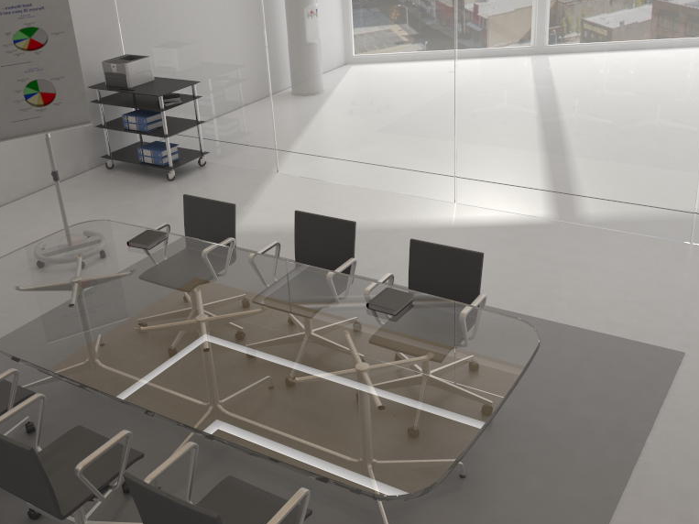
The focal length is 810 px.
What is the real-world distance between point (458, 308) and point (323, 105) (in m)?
3.80

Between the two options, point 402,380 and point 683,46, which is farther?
point 683,46

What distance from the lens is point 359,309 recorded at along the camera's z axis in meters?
3.90

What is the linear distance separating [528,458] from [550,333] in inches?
46.3

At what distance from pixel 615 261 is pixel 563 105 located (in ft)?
4.02

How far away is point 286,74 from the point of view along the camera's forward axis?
24.0 ft

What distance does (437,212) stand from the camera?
675 centimetres

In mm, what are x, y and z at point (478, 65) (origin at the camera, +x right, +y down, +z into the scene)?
(1002, -1526, 6287)

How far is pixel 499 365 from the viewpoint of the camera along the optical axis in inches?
135

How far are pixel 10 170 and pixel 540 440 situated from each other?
5.56 metres

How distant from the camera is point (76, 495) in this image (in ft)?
10.7

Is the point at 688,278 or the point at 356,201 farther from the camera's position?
the point at 356,201

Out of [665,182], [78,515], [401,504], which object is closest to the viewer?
[78,515]

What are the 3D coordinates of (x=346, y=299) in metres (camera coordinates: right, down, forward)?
(-0.01, 0.18, 4.00)

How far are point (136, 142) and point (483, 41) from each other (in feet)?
13.3

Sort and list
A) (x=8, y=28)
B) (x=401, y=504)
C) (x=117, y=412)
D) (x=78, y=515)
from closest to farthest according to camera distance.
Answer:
(x=78, y=515)
(x=401, y=504)
(x=117, y=412)
(x=8, y=28)

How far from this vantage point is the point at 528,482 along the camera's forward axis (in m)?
3.83

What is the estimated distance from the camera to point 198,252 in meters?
4.58

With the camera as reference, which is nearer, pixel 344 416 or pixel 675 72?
pixel 344 416

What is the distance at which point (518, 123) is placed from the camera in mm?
6310

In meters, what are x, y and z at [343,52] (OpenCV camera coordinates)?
(-0.05, -1.79, 6.89)

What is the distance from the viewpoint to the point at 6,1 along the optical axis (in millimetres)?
5382

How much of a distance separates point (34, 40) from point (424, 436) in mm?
4160
